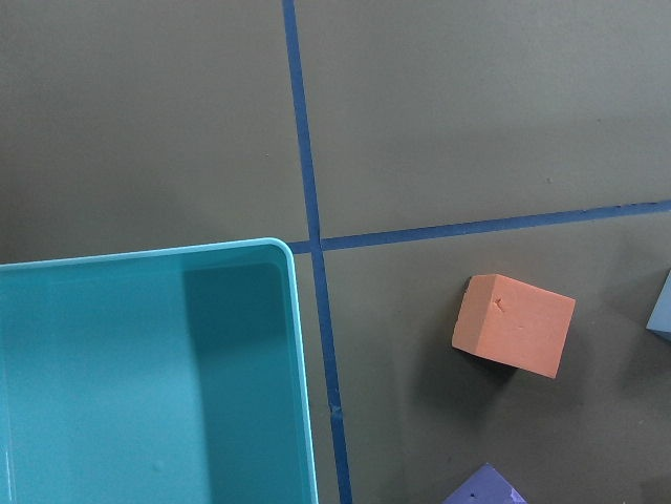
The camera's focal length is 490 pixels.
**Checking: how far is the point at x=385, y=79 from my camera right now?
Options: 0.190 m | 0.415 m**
0.415 m

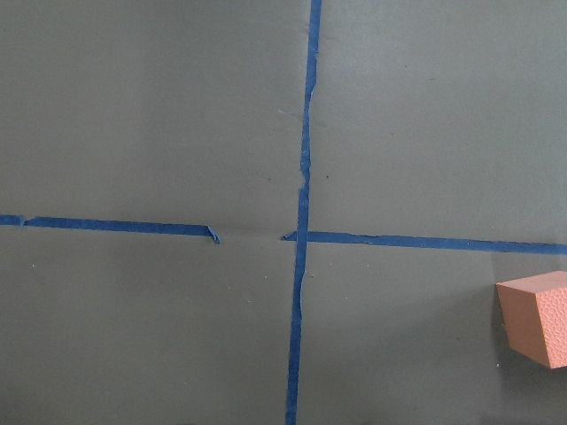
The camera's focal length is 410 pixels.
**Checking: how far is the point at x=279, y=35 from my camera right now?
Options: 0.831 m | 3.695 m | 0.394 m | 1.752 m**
0.394 m

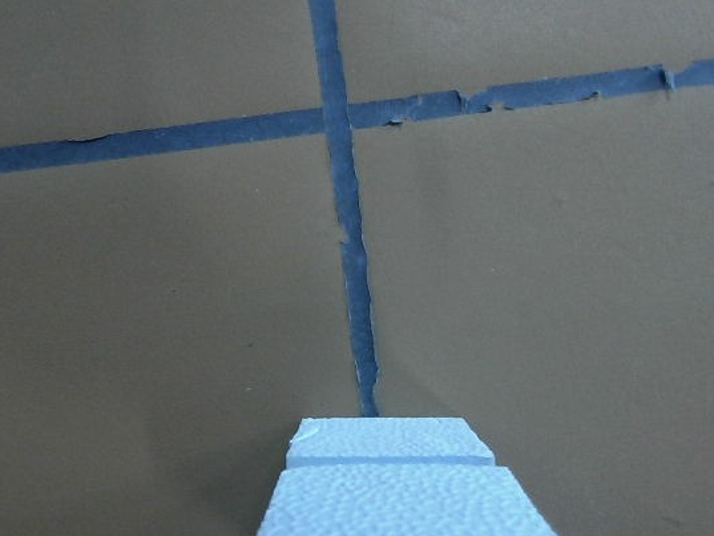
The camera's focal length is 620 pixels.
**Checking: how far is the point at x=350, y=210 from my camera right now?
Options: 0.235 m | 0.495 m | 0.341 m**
0.235 m

